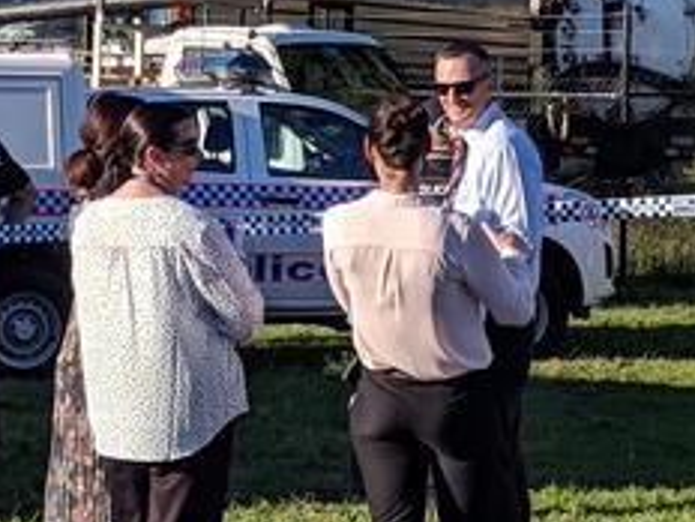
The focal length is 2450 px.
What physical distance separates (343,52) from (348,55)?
0.06 metres

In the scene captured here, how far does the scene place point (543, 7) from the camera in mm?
28682

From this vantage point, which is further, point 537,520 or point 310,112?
point 310,112

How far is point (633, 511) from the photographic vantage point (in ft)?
32.8

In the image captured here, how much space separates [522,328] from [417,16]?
17.2m

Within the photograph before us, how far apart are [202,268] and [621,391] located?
24.7ft

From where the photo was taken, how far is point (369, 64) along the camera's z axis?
1983 centimetres

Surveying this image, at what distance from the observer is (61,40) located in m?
20.3

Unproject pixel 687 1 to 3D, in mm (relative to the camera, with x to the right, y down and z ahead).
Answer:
(4301, -3278, 30824)

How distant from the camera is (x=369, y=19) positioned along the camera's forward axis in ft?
77.8

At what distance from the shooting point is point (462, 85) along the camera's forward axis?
7.53 meters

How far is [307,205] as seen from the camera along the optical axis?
1513 cm

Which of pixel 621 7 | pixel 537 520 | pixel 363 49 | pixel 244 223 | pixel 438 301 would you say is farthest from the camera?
pixel 621 7

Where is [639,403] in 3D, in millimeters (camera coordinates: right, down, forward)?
(1619, 789, 13570)

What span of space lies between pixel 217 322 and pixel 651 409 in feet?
22.1

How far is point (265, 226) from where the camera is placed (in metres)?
14.4

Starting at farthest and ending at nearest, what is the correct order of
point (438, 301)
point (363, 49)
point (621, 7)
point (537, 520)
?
1. point (621, 7)
2. point (363, 49)
3. point (537, 520)
4. point (438, 301)

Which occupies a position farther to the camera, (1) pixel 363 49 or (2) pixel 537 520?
(1) pixel 363 49

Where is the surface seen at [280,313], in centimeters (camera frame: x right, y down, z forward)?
(-41, 32, 1497)

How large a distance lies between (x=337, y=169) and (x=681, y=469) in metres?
4.64

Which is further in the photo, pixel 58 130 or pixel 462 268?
pixel 58 130

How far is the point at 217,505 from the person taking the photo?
7.02 m

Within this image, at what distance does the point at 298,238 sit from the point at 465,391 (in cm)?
830
